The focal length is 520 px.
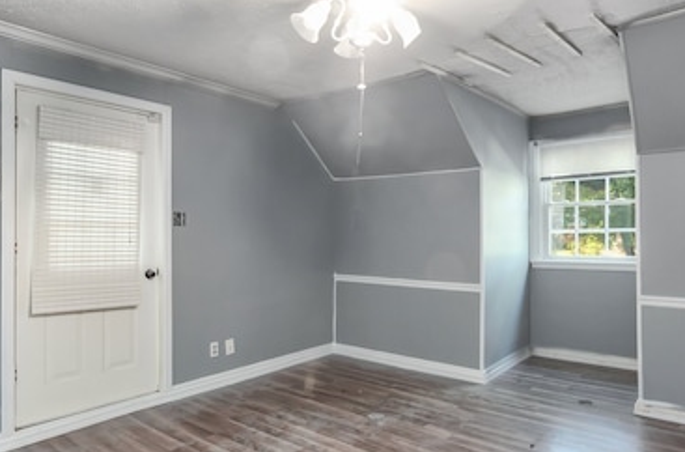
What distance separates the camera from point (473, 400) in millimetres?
3842

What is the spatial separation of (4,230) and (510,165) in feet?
13.3

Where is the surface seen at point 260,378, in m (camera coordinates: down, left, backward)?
(1.29, 0.70, -4.30)

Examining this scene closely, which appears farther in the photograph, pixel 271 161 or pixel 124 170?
pixel 271 161

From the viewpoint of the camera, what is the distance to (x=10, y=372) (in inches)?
112

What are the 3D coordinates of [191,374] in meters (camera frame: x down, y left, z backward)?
(1.13, 1.16, -3.84)

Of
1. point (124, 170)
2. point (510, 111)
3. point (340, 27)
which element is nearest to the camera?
point (340, 27)

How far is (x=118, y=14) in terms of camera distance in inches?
109

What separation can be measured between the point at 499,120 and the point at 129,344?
3.55m

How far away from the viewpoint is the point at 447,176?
4596 millimetres

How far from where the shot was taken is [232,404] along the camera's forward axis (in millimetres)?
3667

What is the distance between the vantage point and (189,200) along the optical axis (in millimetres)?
3882

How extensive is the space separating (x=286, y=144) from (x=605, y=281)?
316cm

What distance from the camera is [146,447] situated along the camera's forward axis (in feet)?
9.58

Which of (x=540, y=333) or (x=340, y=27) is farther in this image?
(x=540, y=333)

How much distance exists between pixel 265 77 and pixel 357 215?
179cm

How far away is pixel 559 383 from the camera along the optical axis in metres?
4.25

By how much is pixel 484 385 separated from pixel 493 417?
708 mm

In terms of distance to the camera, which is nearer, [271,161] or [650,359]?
[650,359]

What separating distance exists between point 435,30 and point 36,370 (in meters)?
3.08

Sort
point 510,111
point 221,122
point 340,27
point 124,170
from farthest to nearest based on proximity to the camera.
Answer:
point 510,111
point 221,122
point 124,170
point 340,27

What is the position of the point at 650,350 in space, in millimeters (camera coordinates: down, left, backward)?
(864, -2111, -3632)

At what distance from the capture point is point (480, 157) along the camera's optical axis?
434 cm
